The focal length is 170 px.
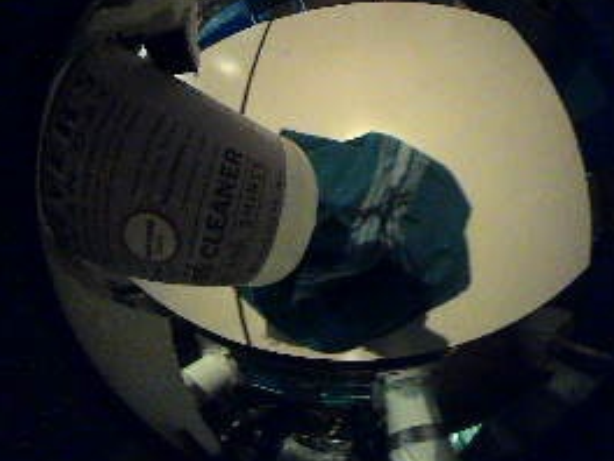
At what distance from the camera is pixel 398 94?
21.7 cm

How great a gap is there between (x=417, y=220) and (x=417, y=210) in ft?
0.035

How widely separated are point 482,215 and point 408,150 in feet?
0.538

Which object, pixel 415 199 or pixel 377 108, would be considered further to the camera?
pixel 377 108

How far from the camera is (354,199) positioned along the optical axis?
0.487 ft

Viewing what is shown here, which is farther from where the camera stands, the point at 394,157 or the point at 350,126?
the point at 350,126

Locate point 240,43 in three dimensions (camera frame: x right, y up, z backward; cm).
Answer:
(-31.2, 64.1, -40.0)

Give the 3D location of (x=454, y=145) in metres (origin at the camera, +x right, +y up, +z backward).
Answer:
(0.233, 0.126, -0.188)

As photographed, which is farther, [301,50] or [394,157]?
[301,50]

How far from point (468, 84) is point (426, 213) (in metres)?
0.302

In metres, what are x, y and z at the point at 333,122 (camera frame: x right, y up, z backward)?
(0.040, 0.189, -0.266)

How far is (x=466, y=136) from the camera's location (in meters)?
0.177

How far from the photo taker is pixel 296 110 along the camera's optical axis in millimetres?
295

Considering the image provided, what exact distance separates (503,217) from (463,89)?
0.258m

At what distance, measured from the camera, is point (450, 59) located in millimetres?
160

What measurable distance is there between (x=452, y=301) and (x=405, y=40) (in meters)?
0.551

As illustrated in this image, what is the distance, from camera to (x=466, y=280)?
0.591 feet

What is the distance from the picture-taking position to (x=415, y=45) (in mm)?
187

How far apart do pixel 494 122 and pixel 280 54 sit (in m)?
0.546

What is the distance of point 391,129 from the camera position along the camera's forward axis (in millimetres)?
228

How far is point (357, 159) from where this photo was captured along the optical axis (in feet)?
0.534
